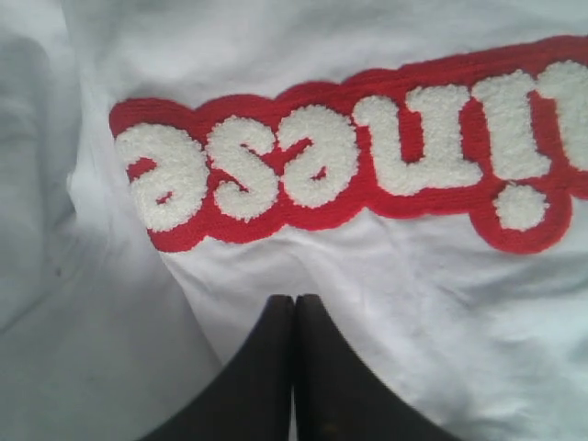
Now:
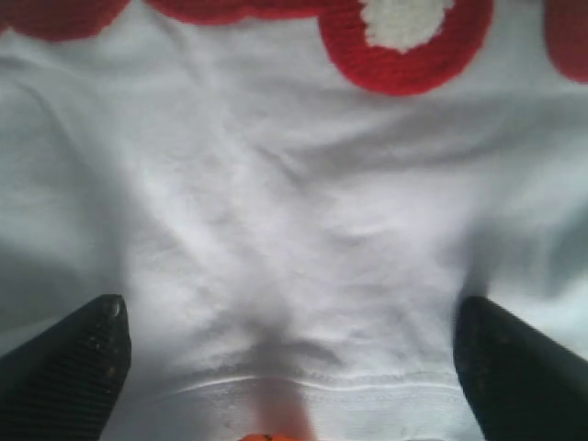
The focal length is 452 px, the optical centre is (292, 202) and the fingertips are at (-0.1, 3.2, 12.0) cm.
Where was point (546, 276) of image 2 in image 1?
out of view
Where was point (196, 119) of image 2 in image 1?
[397, 271]
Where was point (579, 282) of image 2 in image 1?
out of view
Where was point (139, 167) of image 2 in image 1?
[362, 300]
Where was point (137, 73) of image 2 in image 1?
[362, 247]
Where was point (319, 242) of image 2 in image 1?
[488, 347]
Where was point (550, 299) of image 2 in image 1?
out of view
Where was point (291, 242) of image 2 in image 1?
[467, 347]
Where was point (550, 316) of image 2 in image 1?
out of view
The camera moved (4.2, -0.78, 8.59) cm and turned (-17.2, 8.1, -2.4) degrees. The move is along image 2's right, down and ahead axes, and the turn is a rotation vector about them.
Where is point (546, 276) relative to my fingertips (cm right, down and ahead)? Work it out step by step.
Match in image 1: out of view, so can't triangulate
Estimated depth ≈ 11.6 cm
Right of the camera = (x - centre x) * depth / focal length = (546 - 292) * 11.6 / 452 = 6.5 cm
Down from the camera = (y - centre y) * depth / focal length = (276 - 202) * 11.6 / 452 = 1.9 cm
From the fingertips = (right, down, depth) - fingertips = (6.5, 1.9, 11.6) - (-0.1, 3.2, 12.0) = (6.6, -1.3, -0.4) cm
Would closing now pinch that exact spot? no
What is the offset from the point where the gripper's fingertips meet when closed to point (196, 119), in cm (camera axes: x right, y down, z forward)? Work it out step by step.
Match in image 1: (397, 271)
Lens distortion: small
With the camera's turn undone = (397, 271) rotated by (17.2, -8.1, 2.4) degrees = (331, 137)
Disparity in x = 331 - 196 = 135 px
Pixels from centre = 331 - 292 = 39 px
Depth = (focal length * move right - pixels from centre * move ahead) / disparity = (452 * 4.2 - 39 * 8.59) / 135 = (1898.4 - 335.01) / 135 = 1563.39 / 135 = 11.6 cm
Right of the camera = (x - centre x) * depth / focal length = (196 - 292) * 11.6 / 452 = -2.5 cm
Down from the camera = (y - centre y) * depth / focal length = (119 - 202) * 11.6 / 452 = -2.1 cm
From the fingertips = (right, down, depth) - fingertips = (-2.5, -2.1, 11.6) - (-0.1, 3.2, 12.0) = (-2.4, -5.3, -0.4) cm
Would closing now pinch that exact spot? no
